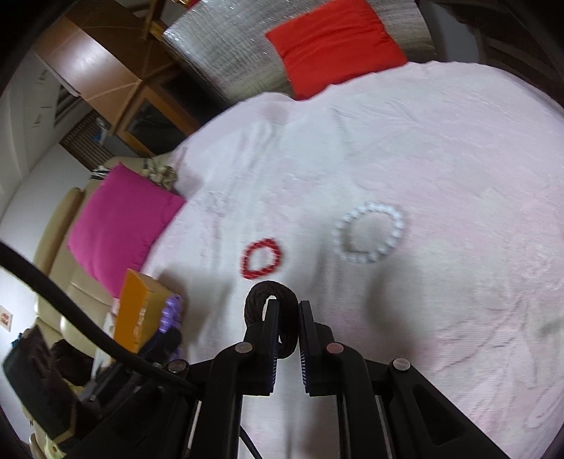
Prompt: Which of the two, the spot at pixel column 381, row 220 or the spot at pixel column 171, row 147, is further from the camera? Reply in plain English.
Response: My answer is the spot at pixel column 171, row 147.

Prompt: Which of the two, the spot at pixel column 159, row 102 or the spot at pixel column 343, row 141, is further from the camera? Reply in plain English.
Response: My answer is the spot at pixel column 159, row 102.

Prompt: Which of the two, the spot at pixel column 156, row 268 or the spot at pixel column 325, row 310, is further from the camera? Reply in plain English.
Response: My answer is the spot at pixel column 156, row 268.

